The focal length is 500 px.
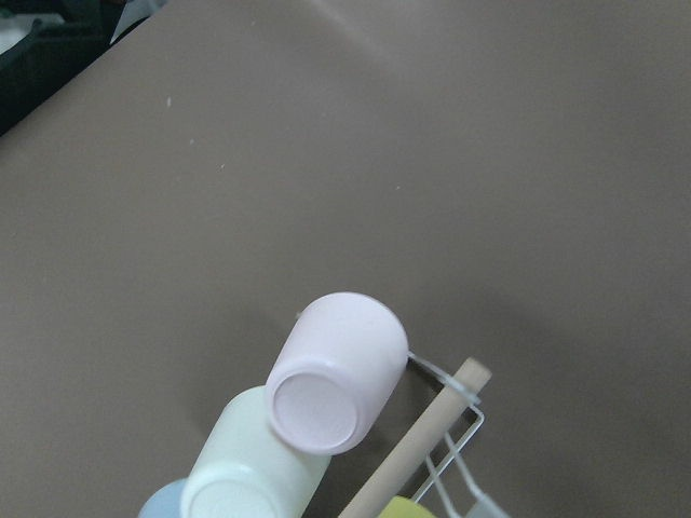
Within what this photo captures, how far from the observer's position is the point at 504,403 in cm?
40.3

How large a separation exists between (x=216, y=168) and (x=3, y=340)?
0.227 metres

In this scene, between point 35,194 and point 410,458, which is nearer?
point 410,458

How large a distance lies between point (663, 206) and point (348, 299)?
296mm

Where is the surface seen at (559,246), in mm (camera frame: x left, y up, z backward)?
(-179, 13, -421)

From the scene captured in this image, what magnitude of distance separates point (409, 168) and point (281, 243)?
12.7cm

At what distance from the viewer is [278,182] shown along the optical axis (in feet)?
1.417

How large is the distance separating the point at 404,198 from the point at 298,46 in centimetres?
16.8

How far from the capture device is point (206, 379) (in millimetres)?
409

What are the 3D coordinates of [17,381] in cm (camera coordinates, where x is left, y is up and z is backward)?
(26.9, -9.8, -41.0)

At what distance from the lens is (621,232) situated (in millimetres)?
422

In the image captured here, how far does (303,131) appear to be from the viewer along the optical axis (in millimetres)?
438

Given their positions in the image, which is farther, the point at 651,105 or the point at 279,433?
the point at 651,105

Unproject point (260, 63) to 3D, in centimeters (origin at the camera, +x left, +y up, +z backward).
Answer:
(7.6, 17.8, -44.8)

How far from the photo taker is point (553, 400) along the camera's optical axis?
1.321 feet

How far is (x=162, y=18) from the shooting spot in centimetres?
45.6

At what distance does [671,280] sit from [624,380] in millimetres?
93

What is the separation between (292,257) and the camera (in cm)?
42.2

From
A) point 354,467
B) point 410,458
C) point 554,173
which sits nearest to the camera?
point 410,458

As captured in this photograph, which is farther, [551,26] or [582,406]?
[551,26]

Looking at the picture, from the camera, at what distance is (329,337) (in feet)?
0.905

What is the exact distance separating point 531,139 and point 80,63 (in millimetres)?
402

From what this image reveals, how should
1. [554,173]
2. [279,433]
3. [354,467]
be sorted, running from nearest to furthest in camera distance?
[279,433], [354,467], [554,173]
